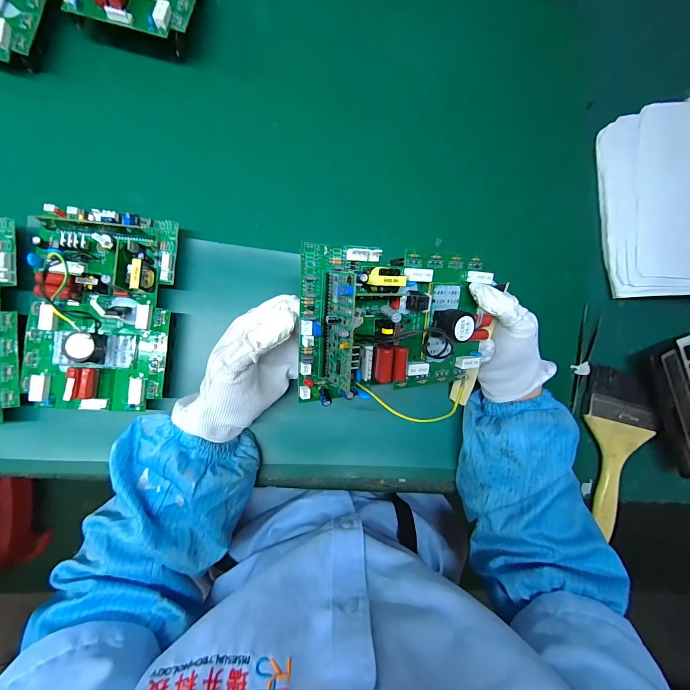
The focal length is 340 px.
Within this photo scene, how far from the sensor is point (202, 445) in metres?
0.285

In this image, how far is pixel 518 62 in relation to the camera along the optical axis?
0.441 m

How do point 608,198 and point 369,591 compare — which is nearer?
point 369,591

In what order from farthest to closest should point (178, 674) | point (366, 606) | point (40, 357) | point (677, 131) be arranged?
point (677, 131) > point (40, 357) > point (366, 606) > point (178, 674)

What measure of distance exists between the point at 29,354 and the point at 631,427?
2.036 feet

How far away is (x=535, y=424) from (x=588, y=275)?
0.224m

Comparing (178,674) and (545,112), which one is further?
(545,112)

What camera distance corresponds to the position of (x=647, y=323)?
1.379ft

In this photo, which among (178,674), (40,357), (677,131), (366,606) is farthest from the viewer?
(677,131)

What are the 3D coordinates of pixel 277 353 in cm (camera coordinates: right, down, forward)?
(-5.6, 0.7, 28.4)

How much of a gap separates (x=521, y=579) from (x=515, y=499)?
0.068 meters

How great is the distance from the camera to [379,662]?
0.199 m

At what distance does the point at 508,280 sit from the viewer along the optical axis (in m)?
0.500

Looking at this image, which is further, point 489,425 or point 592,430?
point 592,430

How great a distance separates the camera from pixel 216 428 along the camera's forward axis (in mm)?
285

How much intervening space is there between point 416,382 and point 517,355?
0.325 ft

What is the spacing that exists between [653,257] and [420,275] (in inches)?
12.72

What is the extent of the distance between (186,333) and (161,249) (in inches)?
3.33

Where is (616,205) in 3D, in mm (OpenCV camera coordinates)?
(327, -168, 412)

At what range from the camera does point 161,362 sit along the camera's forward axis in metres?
0.315

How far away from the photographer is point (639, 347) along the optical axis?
0.420 m

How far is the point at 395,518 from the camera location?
425mm

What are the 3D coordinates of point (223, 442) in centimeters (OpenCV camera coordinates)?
(-10.6, 8.6, 30.0)
